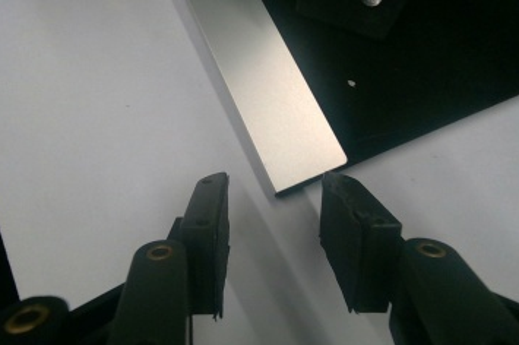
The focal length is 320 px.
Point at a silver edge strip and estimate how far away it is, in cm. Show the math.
Location: (271, 110)
Endpoints: (233, 102), (300, 71)
Span in the image = √((300 - 233)² + (102 - 71)²) = 74 px
True span ≈ 3.1 cm
Distance = focal length · true span / span in the image = 320 · 3.1 / 74 = 13.4 cm
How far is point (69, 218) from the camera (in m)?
0.115
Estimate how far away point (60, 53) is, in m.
0.137
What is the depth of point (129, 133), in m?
0.125
